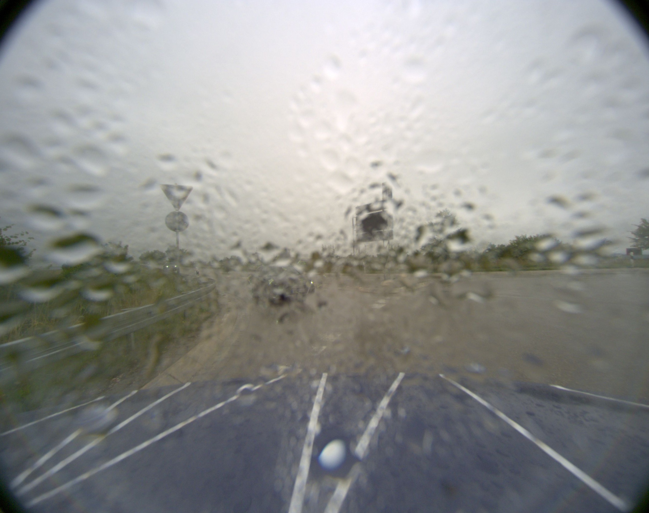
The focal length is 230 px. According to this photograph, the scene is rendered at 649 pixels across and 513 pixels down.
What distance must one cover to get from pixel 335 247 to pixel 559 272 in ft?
79.4

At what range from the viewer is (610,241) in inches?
902

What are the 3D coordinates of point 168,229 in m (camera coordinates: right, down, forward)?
(-4.44, -0.83, 6.43)

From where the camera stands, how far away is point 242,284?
17.6 metres

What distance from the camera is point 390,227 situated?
11.7m

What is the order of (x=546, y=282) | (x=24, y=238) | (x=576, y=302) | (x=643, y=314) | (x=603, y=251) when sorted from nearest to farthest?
1. (x=643, y=314)
2. (x=24, y=238)
3. (x=576, y=302)
4. (x=546, y=282)
5. (x=603, y=251)

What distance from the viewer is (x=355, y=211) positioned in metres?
13.3

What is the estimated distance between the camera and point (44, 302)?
660cm

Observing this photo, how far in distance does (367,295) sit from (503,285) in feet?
21.4

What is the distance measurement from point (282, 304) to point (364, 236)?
657 cm

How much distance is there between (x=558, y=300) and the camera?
7.04m

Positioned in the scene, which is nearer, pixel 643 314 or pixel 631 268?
pixel 643 314

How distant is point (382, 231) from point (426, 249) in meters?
16.1

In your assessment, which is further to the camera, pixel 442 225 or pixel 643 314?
pixel 442 225

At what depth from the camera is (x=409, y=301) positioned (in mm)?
8172

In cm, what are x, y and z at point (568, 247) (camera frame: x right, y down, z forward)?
(2673, -131, 2516)

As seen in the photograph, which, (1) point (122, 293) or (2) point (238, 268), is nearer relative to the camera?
(1) point (122, 293)

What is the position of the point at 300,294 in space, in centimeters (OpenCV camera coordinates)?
(-92, 131, 834)

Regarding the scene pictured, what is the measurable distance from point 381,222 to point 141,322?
10857 millimetres

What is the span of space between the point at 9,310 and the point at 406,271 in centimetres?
2360

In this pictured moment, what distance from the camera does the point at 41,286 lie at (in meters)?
6.16

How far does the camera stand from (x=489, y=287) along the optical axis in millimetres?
10290

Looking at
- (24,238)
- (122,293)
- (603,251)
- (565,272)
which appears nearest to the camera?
(24,238)
